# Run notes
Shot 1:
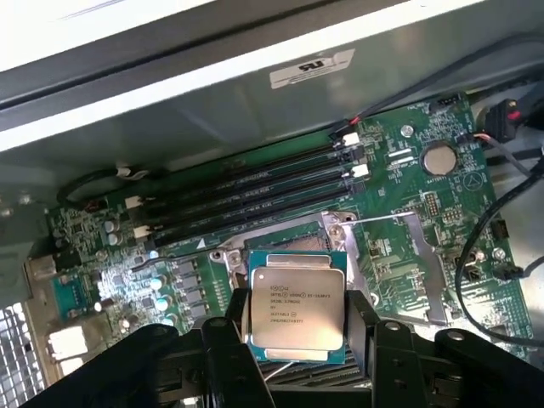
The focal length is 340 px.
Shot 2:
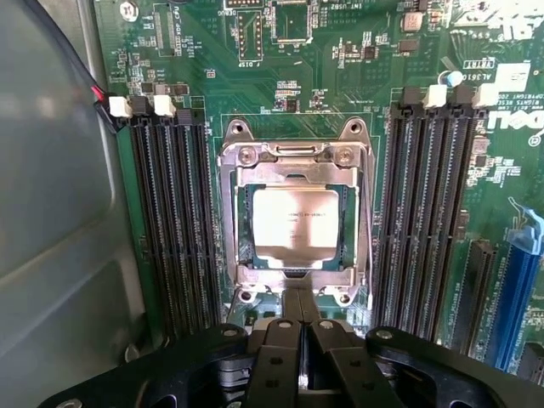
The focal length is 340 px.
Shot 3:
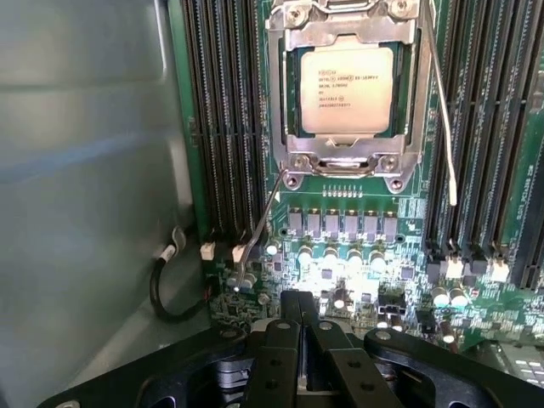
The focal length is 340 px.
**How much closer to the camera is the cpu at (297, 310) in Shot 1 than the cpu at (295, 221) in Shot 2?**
0.03 m.

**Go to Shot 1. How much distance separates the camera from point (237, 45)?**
Approx. 0.08 m.

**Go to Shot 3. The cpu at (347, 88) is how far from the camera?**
Approx. 0.16 m.

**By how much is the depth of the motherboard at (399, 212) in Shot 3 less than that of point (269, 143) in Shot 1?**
0.05 m.

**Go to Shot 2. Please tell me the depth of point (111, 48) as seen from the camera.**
Approx. 0.15 m.

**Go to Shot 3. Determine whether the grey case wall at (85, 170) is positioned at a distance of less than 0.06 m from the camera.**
No.

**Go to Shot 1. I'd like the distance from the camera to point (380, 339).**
Approx. 0.10 m.

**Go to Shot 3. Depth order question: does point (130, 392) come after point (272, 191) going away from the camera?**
No.

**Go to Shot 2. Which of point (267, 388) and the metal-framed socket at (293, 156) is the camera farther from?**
The metal-framed socket at (293, 156).

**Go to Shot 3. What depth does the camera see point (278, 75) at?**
Approx. 0.17 m.

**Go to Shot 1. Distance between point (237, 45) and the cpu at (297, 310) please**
Approx. 0.10 m.

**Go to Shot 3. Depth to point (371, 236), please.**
Approx. 0.19 m.

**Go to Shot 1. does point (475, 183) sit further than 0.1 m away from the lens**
Yes.

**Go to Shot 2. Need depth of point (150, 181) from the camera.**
Approx. 0.17 m.

